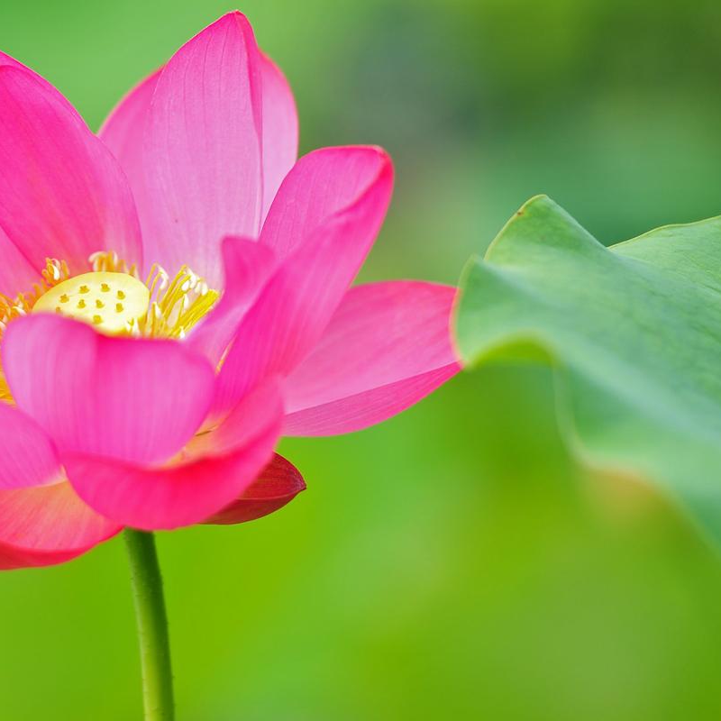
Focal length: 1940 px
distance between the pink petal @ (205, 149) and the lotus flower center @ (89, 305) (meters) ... 0.05
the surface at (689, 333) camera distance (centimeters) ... 45
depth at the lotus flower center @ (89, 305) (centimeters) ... 52
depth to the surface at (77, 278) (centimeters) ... 53
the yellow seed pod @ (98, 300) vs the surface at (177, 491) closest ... surface at (177, 491)
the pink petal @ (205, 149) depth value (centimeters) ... 52
